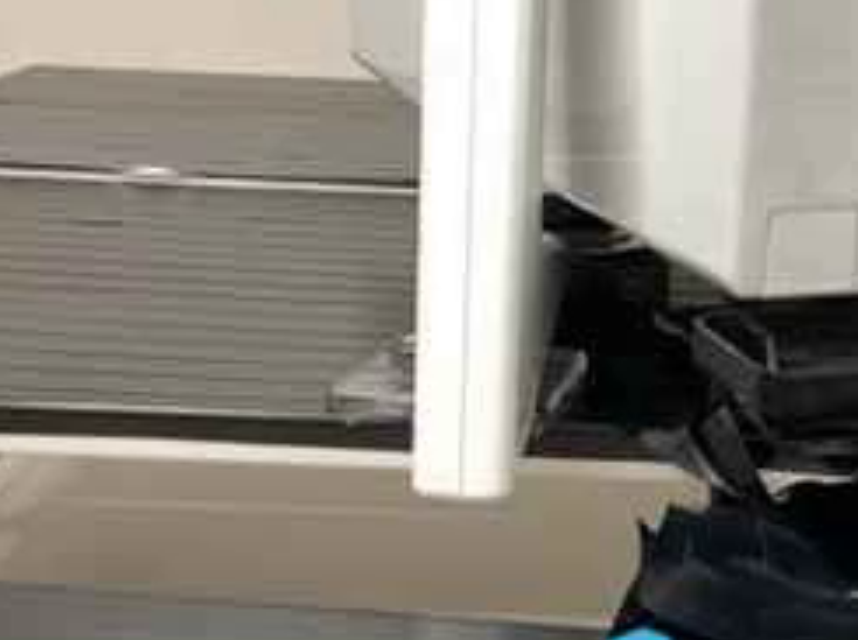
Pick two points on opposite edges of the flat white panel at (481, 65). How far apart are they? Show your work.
Physical size ~ 2.1 cm
Edge pixels: (421, 64), (544, 67)
Size in pixels = sqrt((544 - 421)**2 + (67 - 64)**2) = 123 px
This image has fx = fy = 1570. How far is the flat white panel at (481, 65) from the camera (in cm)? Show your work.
Distance = focal length * physical size / size in pixels = 1570 * 2.1 / 123 = 26.8 cm
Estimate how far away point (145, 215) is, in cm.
53.5
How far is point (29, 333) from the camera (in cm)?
41.4
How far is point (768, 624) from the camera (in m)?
0.290
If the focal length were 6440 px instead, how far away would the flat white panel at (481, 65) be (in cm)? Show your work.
Distance = focal length * physical size / size in pixels = 6440 * 2.1 / 123 = 110.0 cm
